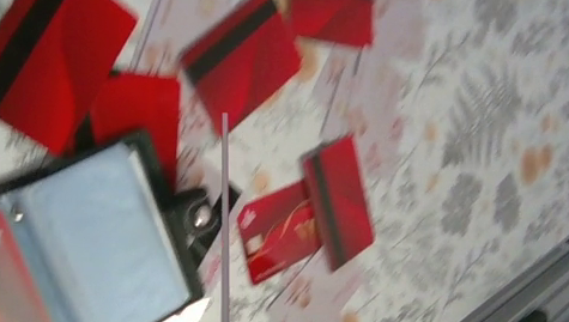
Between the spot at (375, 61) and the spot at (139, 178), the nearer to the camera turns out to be the spot at (139, 178).
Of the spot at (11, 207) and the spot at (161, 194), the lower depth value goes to the spot at (11, 207).
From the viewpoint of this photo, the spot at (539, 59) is 60.2 cm away.
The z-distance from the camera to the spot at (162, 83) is 28.3 cm.
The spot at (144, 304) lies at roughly 26.5 cm from the camera.
